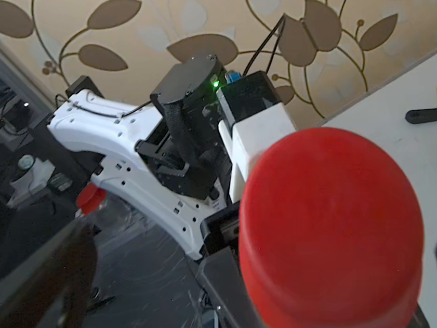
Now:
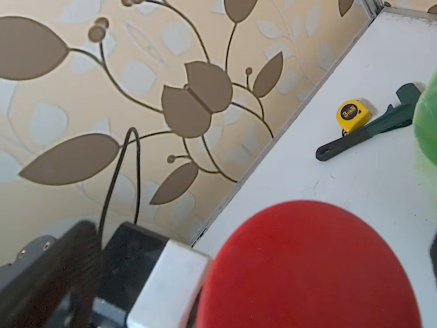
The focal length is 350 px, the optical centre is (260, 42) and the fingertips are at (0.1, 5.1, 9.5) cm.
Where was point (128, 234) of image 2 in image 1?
[260, 79]
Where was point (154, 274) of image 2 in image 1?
[261, 115]
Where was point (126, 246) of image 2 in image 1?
[255, 85]
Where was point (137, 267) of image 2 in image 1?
[255, 102]
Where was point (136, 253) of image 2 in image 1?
[258, 94]
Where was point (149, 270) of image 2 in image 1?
[259, 109]
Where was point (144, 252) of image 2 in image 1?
[263, 97]
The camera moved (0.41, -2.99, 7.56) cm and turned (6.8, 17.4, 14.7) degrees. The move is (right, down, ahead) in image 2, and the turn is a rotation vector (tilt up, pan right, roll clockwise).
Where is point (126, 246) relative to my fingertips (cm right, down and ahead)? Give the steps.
In image 1: (255, 85)
Lens distortion: small, but non-square pixels can throw off triangulation
Estimated depth ≈ 15.5 cm
Right of the camera ≈ -6.0 cm
Down from the camera ≈ 8.5 cm
From the fingertips = (right, down, depth) − fingertips = (-6.0, 8.5, 15.5) − (0.1, 5.1, 9.5) = (-6.1, 3.4, 6.0) cm
Between the fingers? no
